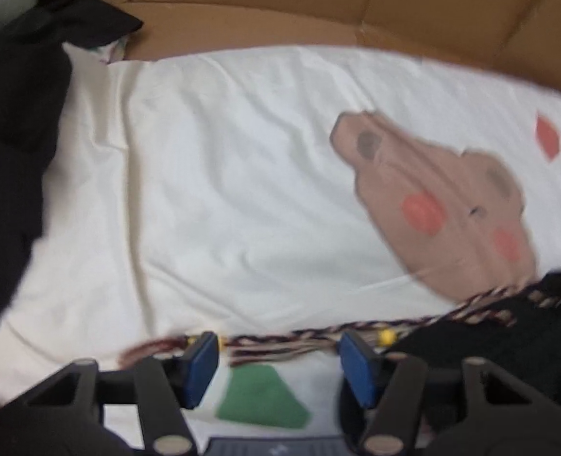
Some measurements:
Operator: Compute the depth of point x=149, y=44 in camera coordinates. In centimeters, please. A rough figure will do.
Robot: Maybe 35cm.
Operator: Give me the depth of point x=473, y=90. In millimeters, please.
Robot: The camera is 383mm from point x=473, y=90.
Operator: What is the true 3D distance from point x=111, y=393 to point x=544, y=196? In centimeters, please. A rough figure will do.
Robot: About 43cm apart.
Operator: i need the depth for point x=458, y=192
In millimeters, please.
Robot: The depth is 298mm.
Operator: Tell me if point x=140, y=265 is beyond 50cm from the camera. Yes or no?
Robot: no
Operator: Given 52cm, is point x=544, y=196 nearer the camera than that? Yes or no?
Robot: yes
